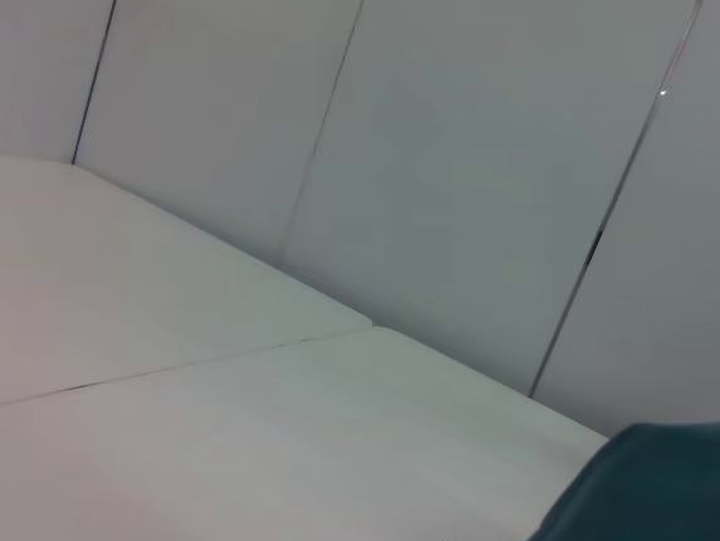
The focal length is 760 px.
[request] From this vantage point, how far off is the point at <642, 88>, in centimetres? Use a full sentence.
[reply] Relative to the camera, the point at <642, 88> sits at a depth of 82.9 centimetres.
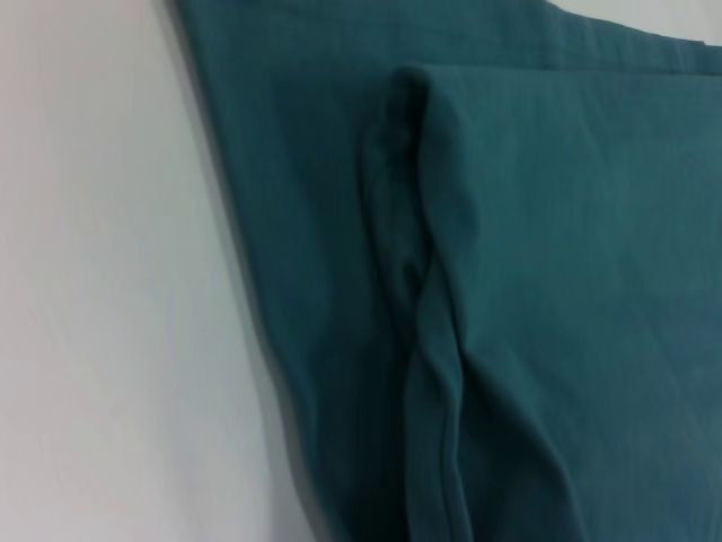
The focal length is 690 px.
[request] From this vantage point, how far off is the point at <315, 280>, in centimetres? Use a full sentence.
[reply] Relative to the camera, the point at <315, 280> sits at a depth of 20.6 centimetres.
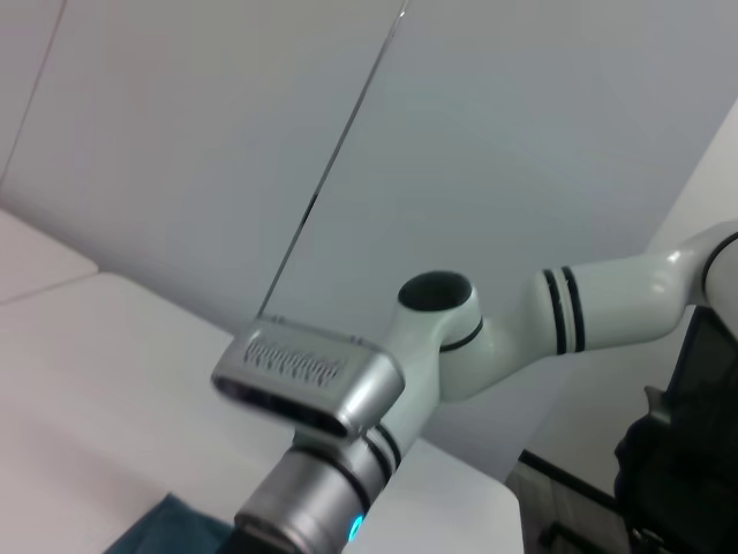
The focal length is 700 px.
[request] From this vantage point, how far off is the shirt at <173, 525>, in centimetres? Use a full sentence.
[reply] Relative to the camera, the shirt at <173, 525> sits at a depth of 49.8 centimetres.
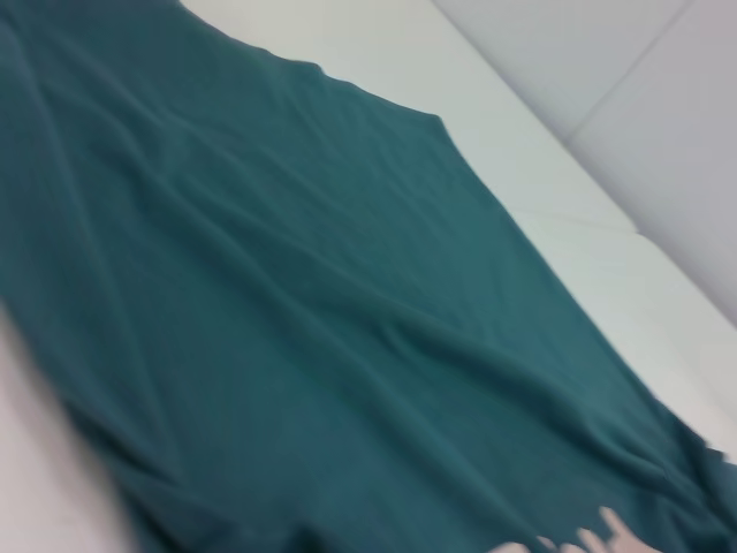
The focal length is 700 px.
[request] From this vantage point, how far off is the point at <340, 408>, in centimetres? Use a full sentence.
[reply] Relative to the camera, the point at <340, 408> sits at a depth of 33.1 centimetres.
